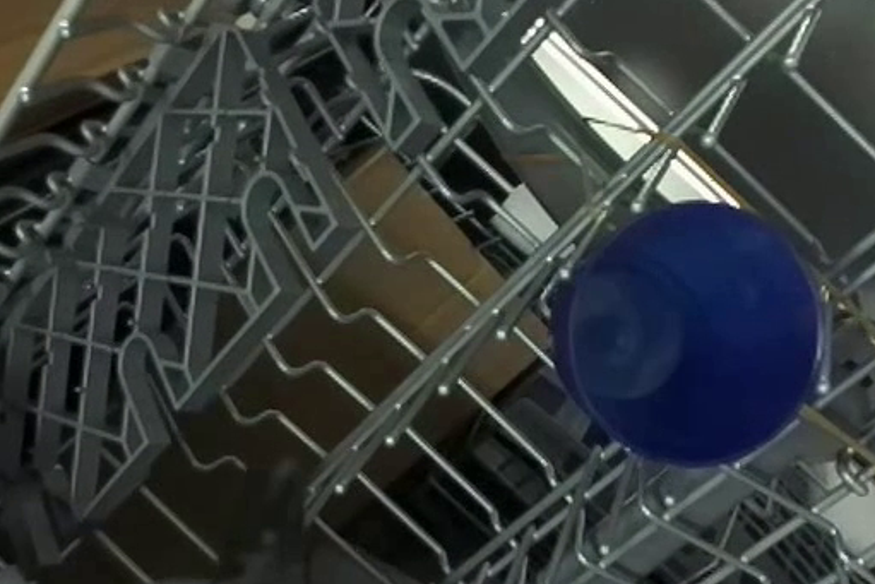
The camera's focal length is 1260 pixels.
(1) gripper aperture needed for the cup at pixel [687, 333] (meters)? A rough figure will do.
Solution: Maybe 0.08 meters.
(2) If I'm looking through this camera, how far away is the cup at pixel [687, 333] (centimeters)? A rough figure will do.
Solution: Roughly 38 centimeters.
